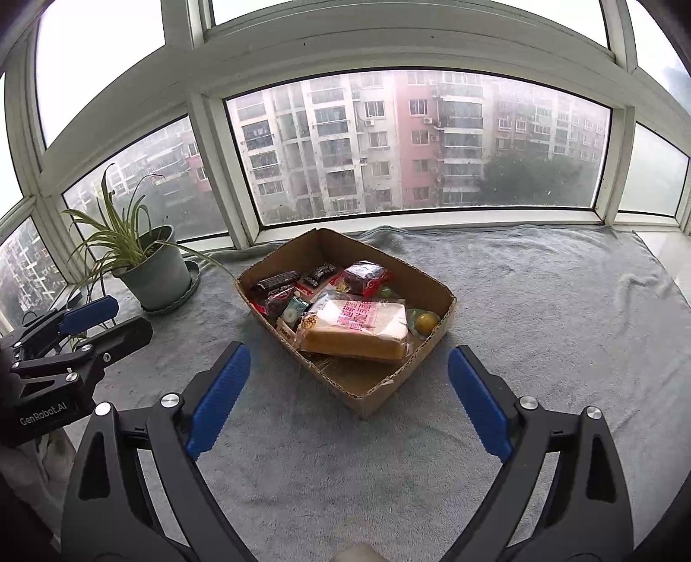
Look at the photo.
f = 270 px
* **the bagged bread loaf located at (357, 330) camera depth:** 263 millimetres.
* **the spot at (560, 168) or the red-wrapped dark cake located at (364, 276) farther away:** The spot at (560, 168).
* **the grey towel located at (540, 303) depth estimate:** 320 millimetres.
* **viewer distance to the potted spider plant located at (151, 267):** 358 millimetres.
